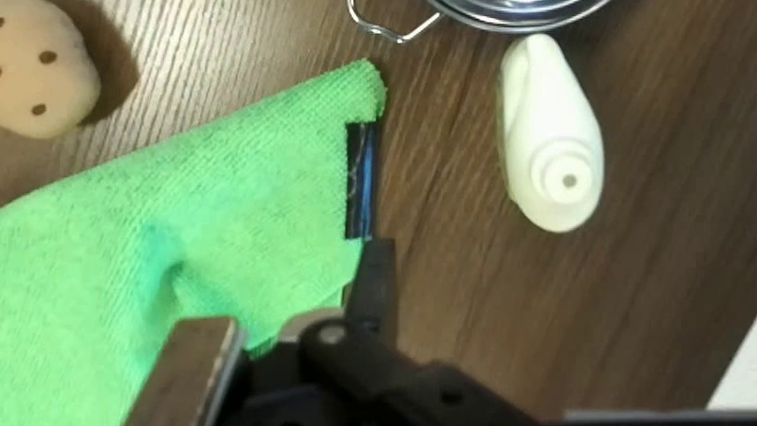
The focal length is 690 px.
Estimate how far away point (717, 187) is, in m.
0.289
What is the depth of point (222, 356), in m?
0.104
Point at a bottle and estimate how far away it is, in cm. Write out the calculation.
Position in the image: (554, 129)
Endpoints: (549, 35), (553, 232)
Span in the image = sqrt((553 - 549)^2 + (232 - 35)^2) = 197 px
Actual span ≈ 6.9 cm
Distance from the camera = focal length * actual span / span in the image = 690 * 6.9 / 197 = 24.2 cm
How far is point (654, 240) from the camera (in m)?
0.296
